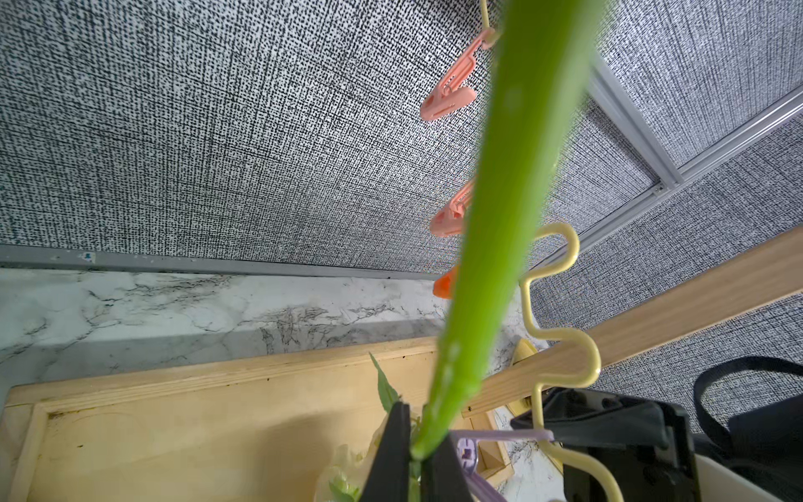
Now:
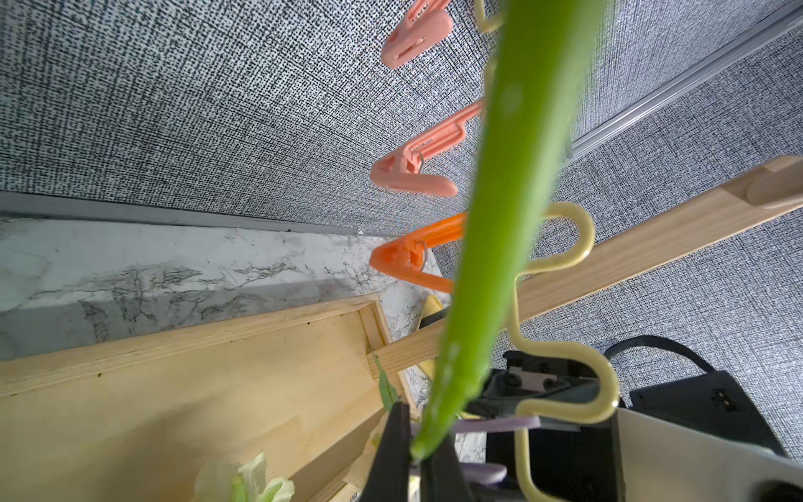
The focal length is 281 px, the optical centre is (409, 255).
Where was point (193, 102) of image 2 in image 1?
[328, 191]
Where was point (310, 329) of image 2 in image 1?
[406, 362]
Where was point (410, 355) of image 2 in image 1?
[497, 395]
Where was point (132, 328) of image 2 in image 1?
[286, 349]
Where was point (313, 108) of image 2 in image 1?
[405, 181]
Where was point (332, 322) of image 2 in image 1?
[423, 357]
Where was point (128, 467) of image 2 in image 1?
[282, 449]
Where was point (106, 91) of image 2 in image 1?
[284, 194]
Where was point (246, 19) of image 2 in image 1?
[361, 135]
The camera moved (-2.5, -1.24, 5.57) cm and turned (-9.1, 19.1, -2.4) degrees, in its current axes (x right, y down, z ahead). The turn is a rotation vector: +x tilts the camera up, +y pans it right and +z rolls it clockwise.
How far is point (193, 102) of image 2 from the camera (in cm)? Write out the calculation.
In image 1: (328, 191)
Lens distortion: small, but non-square pixels can throw off triangulation
Depth ≈ 29.3 cm
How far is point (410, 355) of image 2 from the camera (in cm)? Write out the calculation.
In image 1: (497, 395)
Lens distortion: small, but non-square pixels can throw off triangulation
Depth ≈ 46.6 cm
